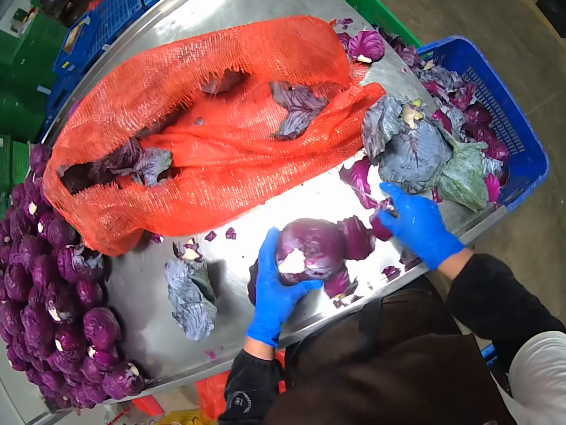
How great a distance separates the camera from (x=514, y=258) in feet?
3.513

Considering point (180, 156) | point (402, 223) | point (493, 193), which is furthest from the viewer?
point (180, 156)

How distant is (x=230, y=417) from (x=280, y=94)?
62.5 cm

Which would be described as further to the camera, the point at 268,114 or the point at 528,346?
the point at 268,114

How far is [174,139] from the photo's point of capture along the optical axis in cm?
57.0

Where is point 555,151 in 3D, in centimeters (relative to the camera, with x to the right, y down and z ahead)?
(200.0, -51.2, 109.7)

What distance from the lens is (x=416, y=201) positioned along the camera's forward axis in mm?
363

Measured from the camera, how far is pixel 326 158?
483 mm

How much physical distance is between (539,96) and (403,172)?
6.735 feet

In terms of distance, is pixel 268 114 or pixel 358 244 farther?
pixel 268 114

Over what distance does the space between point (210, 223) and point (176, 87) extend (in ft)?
0.970

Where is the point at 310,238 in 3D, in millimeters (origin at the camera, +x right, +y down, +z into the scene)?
(42, 40, 403)

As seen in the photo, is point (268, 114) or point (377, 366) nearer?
point (377, 366)

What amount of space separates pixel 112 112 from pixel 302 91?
0.443 meters

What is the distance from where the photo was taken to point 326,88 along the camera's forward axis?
0.516 metres

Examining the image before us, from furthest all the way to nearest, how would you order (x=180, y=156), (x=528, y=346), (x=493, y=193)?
(x=180, y=156) → (x=493, y=193) → (x=528, y=346)

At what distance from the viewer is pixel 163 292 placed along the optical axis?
0.625m

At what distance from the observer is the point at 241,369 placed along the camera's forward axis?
1.190ft

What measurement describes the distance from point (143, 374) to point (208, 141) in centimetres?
79.5

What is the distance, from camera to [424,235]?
1.129 ft

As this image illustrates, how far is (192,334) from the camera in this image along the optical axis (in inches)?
21.13

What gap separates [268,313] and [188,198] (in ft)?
0.915

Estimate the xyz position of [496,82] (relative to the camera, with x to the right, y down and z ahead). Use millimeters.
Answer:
(774, -514, 649)
